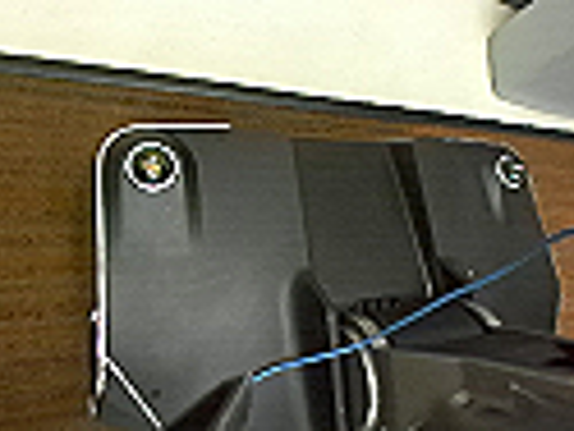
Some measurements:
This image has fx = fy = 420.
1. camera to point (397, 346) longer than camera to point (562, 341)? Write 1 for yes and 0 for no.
1
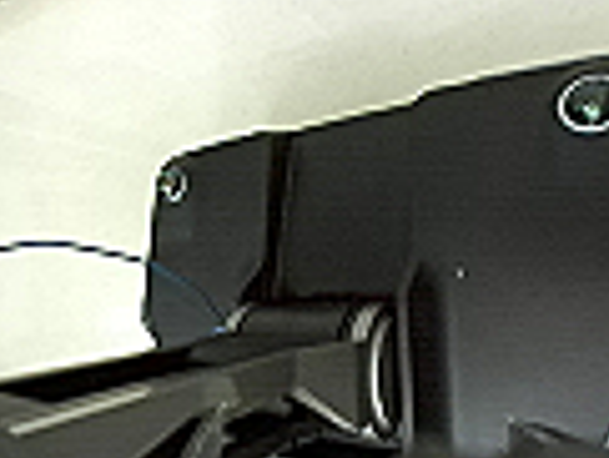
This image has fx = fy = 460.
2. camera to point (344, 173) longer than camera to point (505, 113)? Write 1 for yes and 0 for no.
1
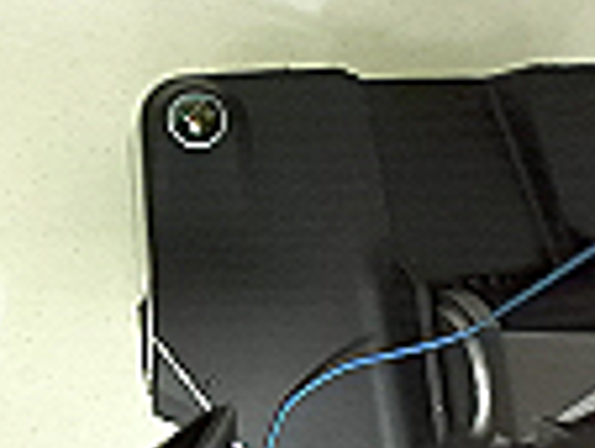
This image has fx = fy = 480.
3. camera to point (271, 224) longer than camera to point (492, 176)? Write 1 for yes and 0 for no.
0
